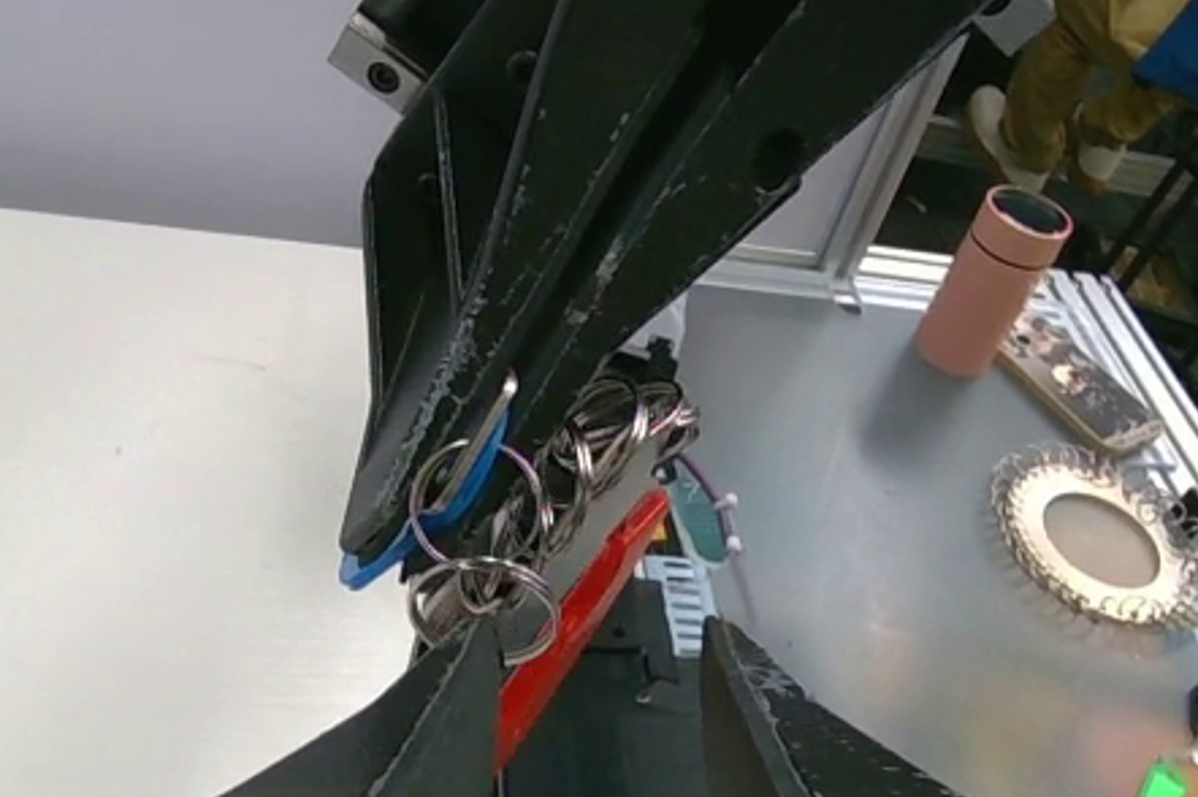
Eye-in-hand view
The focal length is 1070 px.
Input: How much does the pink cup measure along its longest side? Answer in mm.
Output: 146 millimetres
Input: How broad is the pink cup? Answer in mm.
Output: 64 millimetres
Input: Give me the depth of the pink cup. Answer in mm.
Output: 777 millimetres
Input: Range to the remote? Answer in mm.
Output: 846 millimetres
